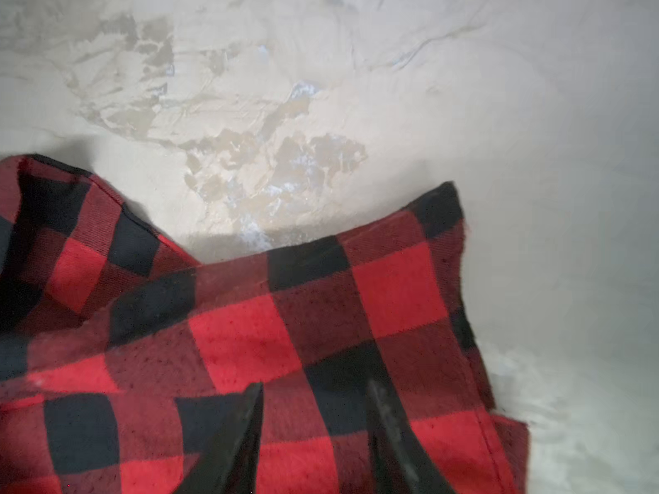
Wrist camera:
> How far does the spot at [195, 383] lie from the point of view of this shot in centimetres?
It's about 13.3 centimetres away.
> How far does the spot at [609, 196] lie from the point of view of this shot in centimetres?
It's about 16.2 centimetres away.
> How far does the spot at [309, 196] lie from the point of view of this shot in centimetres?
It's about 18.1 centimetres away.
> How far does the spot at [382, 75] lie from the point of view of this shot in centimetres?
It's about 18.9 centimetres away.
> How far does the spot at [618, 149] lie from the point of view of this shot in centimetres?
It's about 16.5 centimetres away.
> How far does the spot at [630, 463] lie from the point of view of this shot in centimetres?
It's about 14.2 centimetres away.
